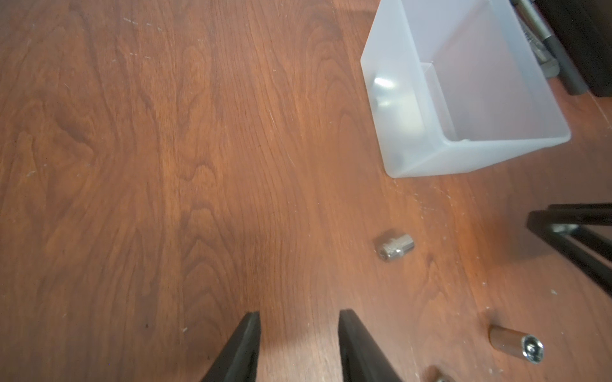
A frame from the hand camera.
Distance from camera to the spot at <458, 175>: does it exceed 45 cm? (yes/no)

No

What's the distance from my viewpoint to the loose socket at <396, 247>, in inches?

Approx. 6.7 in

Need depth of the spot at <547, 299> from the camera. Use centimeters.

Approx. 19.7 cm

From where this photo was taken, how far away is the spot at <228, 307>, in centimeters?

Approx. 15.0 cm

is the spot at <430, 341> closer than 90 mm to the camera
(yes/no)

No

